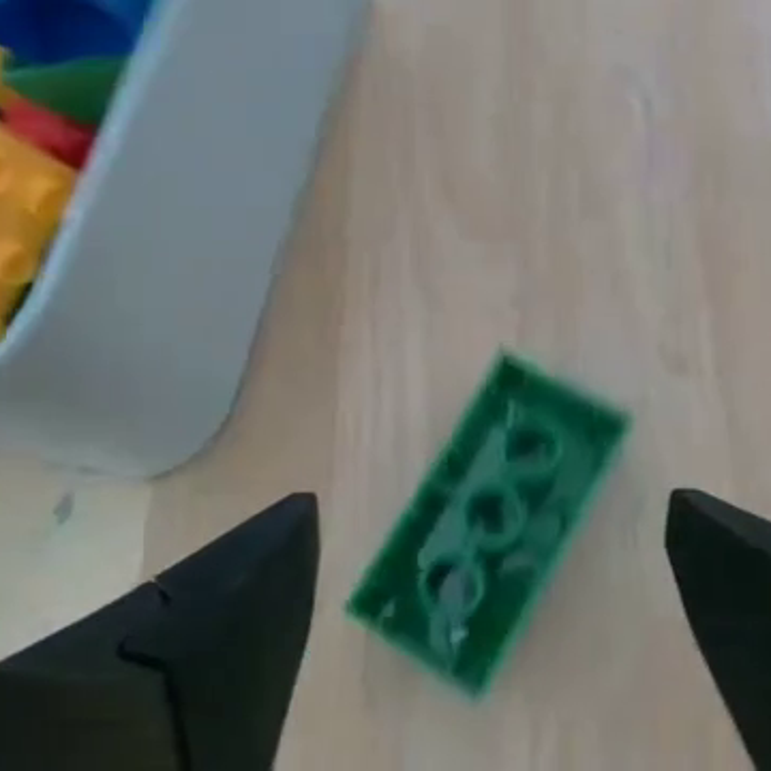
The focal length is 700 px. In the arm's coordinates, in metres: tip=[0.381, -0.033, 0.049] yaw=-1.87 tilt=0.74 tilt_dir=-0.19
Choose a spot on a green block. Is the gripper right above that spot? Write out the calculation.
Green block: pixel (472, 553)
Spot straight below the gripper: (490, 552)
Error right in the picture ≈ -0.004 m
Error up in the picture ≈ 0.000 m
Picture right, in the arm's axes = (cos(yaw), sin(yaw)) = (cos(-1.87), sin(-1.87)) = (-0.295, -0.956)
Picture up, in the arm's axes = (-sin(yaw), cos(yaw)) = (0.956, -0.295)
Move = error right * picture right + error up * picture up = -0.004 * (-0.295, -0.956) + 0.000 * (0.956, -0.295) = (0.001, 0.004) m
Target = tip + move = (0.381, -0.033) + (0.001, 0.004) = (0.382, -0.029) m
Length of the move = sqrt(0.001^2 + 0.004^2) = 0.004 m
Lined up (within 0.02 m)? 0.004 < 0.02, so yes
